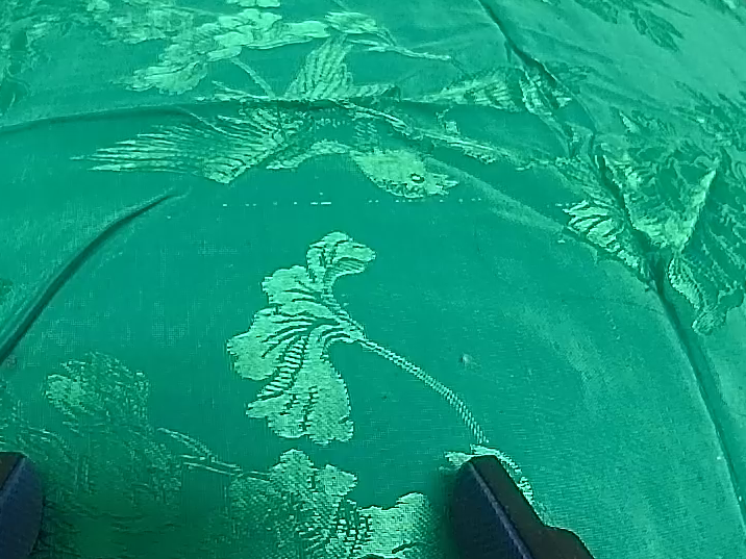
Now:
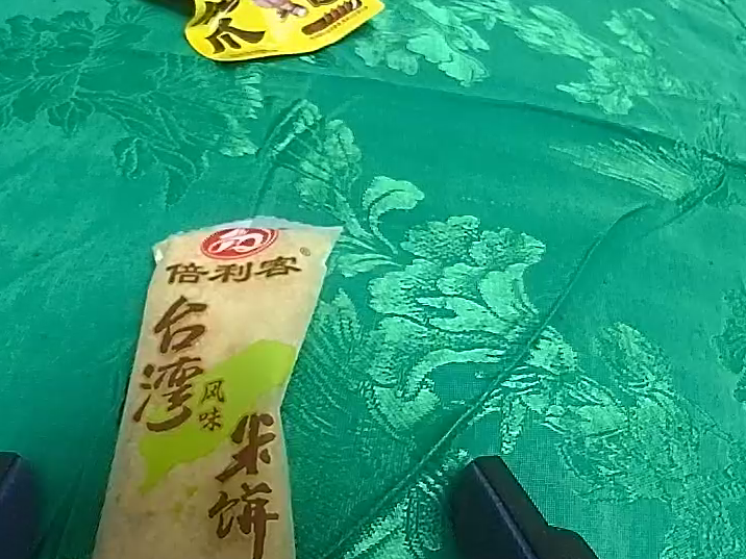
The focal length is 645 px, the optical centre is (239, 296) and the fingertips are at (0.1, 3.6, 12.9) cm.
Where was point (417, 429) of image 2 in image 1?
out of view
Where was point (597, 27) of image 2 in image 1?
out of view
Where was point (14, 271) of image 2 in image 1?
out of view
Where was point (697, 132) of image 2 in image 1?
[295, 80]
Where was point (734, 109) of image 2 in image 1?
[368, 36]
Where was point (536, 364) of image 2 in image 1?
out of view
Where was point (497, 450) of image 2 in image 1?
out of view
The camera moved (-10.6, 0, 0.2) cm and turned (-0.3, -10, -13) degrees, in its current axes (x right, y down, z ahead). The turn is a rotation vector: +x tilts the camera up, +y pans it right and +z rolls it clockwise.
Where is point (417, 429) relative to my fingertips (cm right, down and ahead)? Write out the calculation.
Same point in image 1: out of view, so can't triangulate
Estimated depth: about 12.6 cm
Right of the camera: about 3.6 cm
Down from the camera: about 2.7 cm
Offset = (right, down, depth) - fingertips = (3.6, 2.7, 12.6) - (0.1, 3.6, 12.9) = (3.5, -0.9, -0.3) cm
Between the fingers? maybe
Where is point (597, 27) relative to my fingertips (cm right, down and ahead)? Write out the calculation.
Same point in image 1: out of view, so can't triangulate
Estimated depth: about 24.0 cm
Right of the camera: about 16.2 cm
Down from the camera: about -12.2 cm
Offset = (right, down, depth) - fingertips = (16.2, -12.2, 24.0) - (0.1, 3.6, 12.9) = (16.1, -15.8, 11.1) cm
Between the fingers? no
